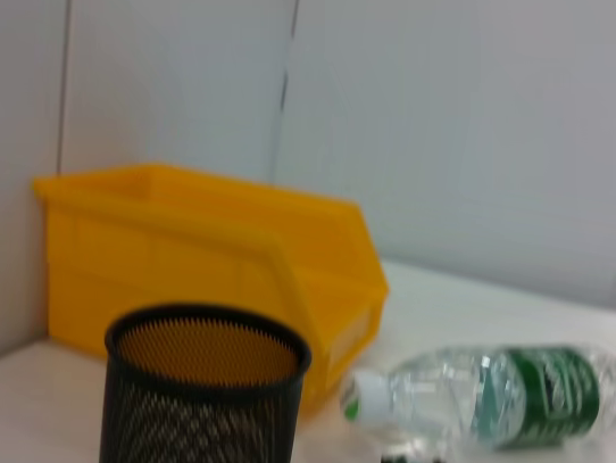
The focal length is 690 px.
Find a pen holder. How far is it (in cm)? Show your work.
Location: (201, 428)
Endpoints: (103, 408), (296, 419)
Size in pixels = √((296 - 103)² + (419 - 408)²) = 193 px
Physical size ≈ 7.4 cm
Distance = focal length · physical size / size in pixels = 690 · 7.4 / 193 = 26.5 cm
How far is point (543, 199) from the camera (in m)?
0.75
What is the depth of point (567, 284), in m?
0.76
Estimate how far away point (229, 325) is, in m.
0.31
